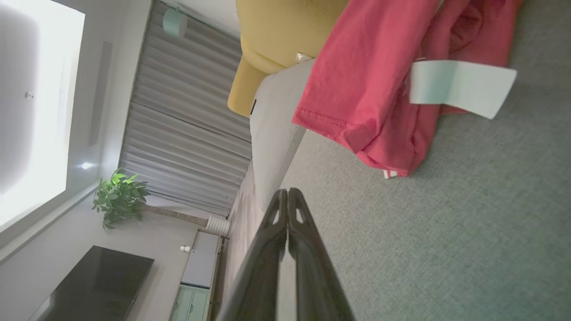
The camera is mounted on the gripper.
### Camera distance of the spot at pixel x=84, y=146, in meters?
3.13 metres

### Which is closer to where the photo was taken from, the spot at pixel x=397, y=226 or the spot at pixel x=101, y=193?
The spot at pixel x=397, y=226

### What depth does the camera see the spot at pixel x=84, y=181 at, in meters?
3.40 metres

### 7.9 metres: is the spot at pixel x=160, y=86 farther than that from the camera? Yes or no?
No

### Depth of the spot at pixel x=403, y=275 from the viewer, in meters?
0.14 metres

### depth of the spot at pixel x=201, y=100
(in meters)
3.52 metres

